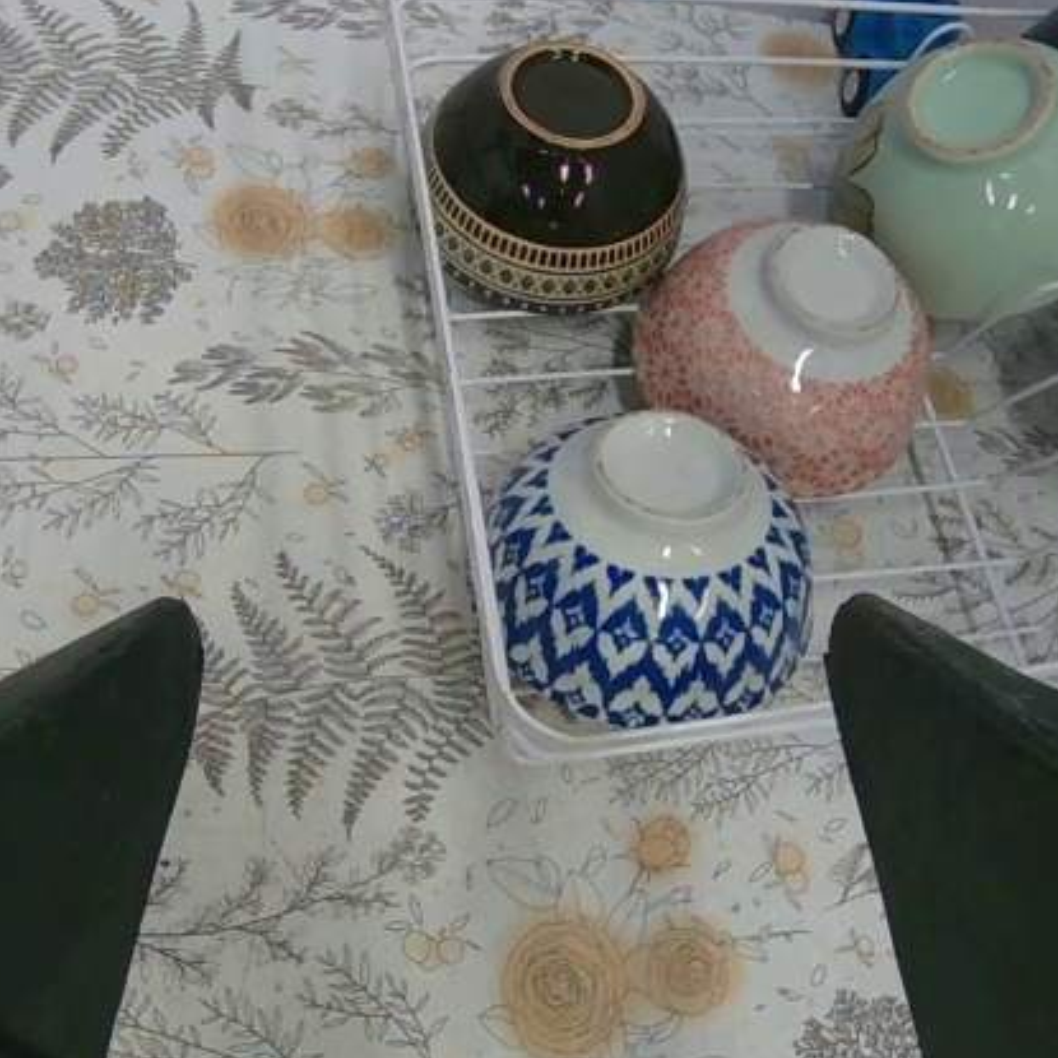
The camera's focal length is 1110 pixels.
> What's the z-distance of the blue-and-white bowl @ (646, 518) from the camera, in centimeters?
32.0 cm
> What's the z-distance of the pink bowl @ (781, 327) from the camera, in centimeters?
38.1 cm
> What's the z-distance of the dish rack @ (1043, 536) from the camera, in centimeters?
45.5 cm
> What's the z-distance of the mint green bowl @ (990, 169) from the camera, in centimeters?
39.6 cm
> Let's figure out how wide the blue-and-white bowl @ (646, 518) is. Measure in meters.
0.096 m
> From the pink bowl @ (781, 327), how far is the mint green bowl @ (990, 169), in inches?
4.0 in
